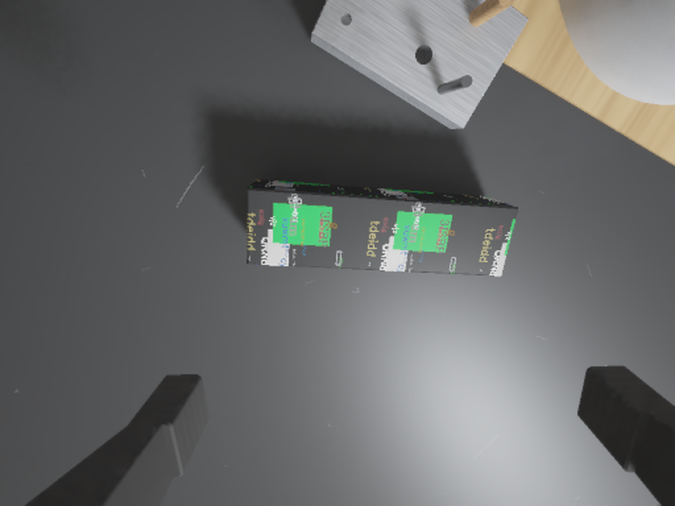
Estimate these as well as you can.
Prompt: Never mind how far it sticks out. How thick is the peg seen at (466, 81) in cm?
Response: 0.4 cm

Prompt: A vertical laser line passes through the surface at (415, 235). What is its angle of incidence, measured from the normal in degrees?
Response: 0 deg

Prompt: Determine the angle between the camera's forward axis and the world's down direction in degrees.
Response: 20 deg

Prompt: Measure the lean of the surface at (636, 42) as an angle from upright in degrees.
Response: 2 deg

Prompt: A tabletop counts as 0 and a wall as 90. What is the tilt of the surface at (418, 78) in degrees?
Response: 0 deg

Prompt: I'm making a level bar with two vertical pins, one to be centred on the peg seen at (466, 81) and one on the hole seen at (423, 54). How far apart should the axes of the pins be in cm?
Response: 1.6 cm

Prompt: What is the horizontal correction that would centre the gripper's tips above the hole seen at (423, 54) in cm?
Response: 10.3 cm

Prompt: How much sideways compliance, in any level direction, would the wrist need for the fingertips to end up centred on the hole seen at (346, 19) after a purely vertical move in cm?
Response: 11.1 cm

